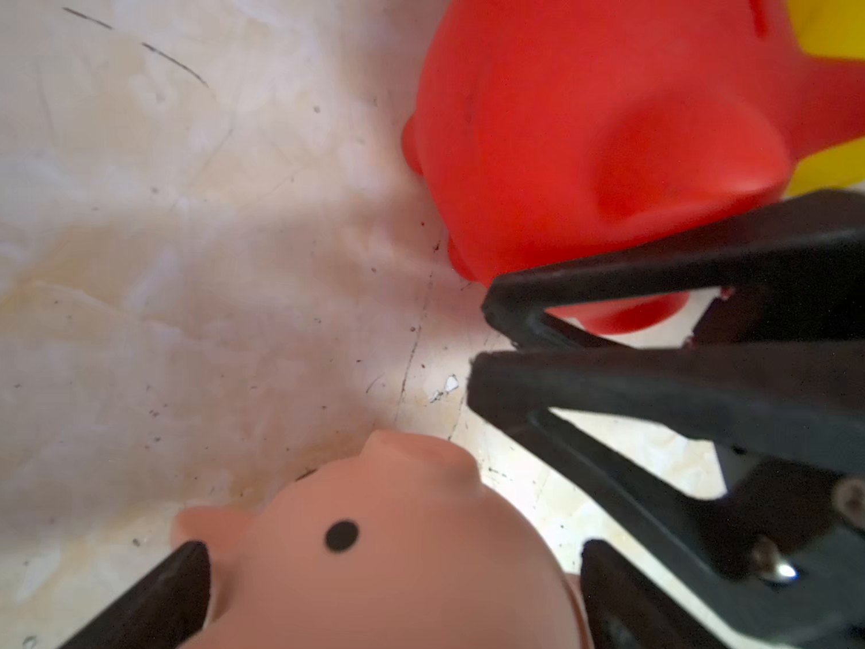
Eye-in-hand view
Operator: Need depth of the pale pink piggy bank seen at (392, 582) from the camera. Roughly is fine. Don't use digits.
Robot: three inches
